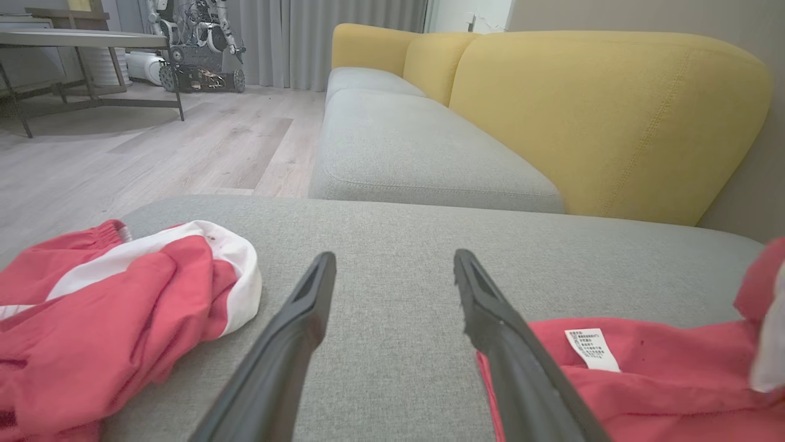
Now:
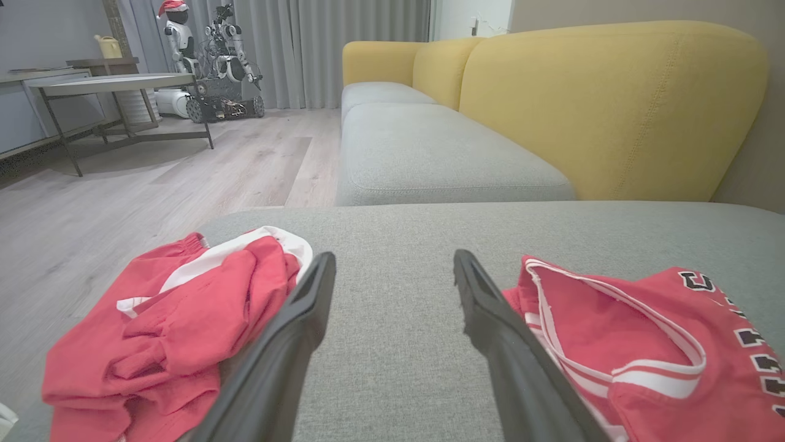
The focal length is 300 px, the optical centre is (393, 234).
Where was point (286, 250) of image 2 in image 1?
[219, 256]
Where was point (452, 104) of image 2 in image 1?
[443, 99]
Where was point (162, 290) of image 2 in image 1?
[48, 296]
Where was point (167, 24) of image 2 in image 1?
out of view
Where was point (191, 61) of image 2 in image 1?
[169, 25]
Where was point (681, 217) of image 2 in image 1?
[679, 244]
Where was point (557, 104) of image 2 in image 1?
[553, 110]
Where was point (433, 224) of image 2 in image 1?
[414, 231]
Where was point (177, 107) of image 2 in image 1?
[149, 73]
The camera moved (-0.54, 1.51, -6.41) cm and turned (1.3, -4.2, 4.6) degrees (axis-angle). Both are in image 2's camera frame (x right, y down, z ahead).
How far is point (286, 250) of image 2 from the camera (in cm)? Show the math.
Match in image 1: (219, 256)
Lens distortion: small
Without the rotation = (219, 256) rotated by (-1.3, 4.2, -4.6) degrees = (249, 274)
Parallax in x = 249 - 286 = -37 px
Pixels from centre = 249 - 393 = -144 px
Depth = (focal length * move right - pixels from centre * move ahead) / parallax = (300 * (-0.54) - (-144) * (-6.41)) / (-37) = (-162 - 923.04) / (-37) = -1085.04 / (-37) = 29.3 cm
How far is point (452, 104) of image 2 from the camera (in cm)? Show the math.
Match in image 1: (443, 99)
Lens distortion: small
Without the rotation = (443, 99) rotated by (-1.3, 4.2, -4.6) degrees = (454, 101)
Parallax in y = 101 - 104 = -3 px, too small to triangulate
Estimated depth: about 166.1 cm
